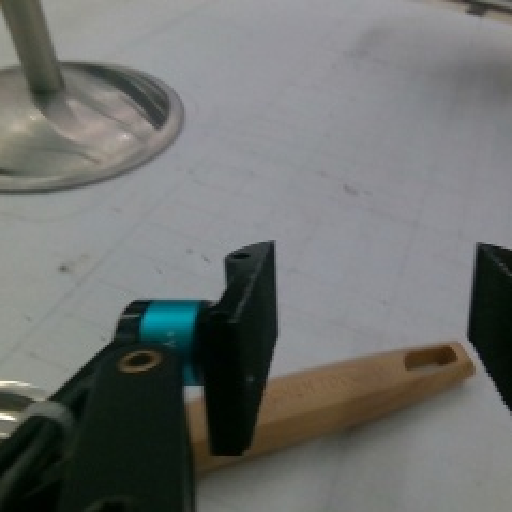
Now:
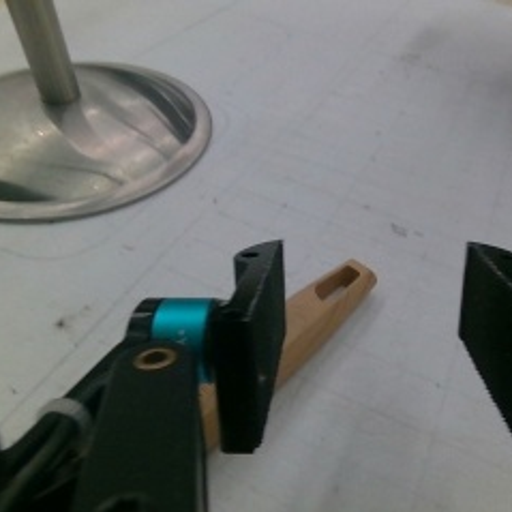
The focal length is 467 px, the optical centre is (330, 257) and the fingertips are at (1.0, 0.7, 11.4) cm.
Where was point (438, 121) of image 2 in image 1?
[384, 104]
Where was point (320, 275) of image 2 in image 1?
[283, 227]
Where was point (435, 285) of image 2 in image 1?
[382, 231]
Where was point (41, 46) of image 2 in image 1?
[31, 41]
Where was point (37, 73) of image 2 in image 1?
[26, 66]
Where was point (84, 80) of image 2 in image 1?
[67, 75]
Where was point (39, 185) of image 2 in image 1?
[33, 161]
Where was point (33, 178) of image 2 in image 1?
[26, 156]
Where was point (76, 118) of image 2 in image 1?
[60, 106]
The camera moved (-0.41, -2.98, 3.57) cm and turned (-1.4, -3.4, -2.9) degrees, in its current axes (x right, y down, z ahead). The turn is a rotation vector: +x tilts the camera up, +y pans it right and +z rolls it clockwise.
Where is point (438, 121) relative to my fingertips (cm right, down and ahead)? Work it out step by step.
Match in image 1: (384, 104)
Lens distortion: small
With the camera's turn undone = (384, 104) rotated by (1.4, 3.4, 2.9) degrees = (421, 93)
Parallax in y = 93 - 121 = -28 px
Pixels from centre = 93 - 257 = -164 px
Depth = (focal length × move down - pixels from centre × move ahead) / parallax = (467 × (-2.98) - (-164) × 3.57) / (-28) = (-1391.66 - (-585.48)) / (-28) = -806.18 / (-28) = 28.8 cm
Right of the camera = (x - centre x) × depth / focal length = (438 - 330) × 28.8 / 467 = 6.7 cm
Down from the camera = (y - centre y) × depth / focal length = (121 - 257) × 28.8 / 467 = -8.4 cm
Offset = (right, down, depth) - fingertips = (6.7, -8.4, 28.8) - (1.0, 0.7, 11.4) = (5.7, -9.1, 17.4) cm
If I closed now, would that point be between the fingertips? no
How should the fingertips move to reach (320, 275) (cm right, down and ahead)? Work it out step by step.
Match in image 1: (283, 227)
Lens distortion: small
With the camera's turn undone = (283, 227) rotated by (1.4, 3.4, 2.9) degrees = (313, 214)
Parallax in y = 214 - 275 = -61 px
Pixels from centre = 214 - 257 = -43 px
Depth = (focal length × move down - pixels from centre × move ahead) / parallax = (467 × (-2.98) - (-43) × 3.57) / (-61) = (-1391.66 - (-153.51)) / (-61) = -1238.15 / (-61) = 20.3 cm
Right of the camera = (x - centre x) × depth / focal length = (320 - 330) × 20.3 / 467 = -0.4 cm
Down from the camera = (y - centre y) × depth / focal length = (275 - 257) × 20.3 / 467 = 0.8 cm
Offset = (right, down, depth) - fingertips = (-0.4, 0.8, 20.3) - (1.0, 0.7, 11.4) = (-1.4, 0.1, 8.9) cm
If I closed now, would that point be between the fingertips? no
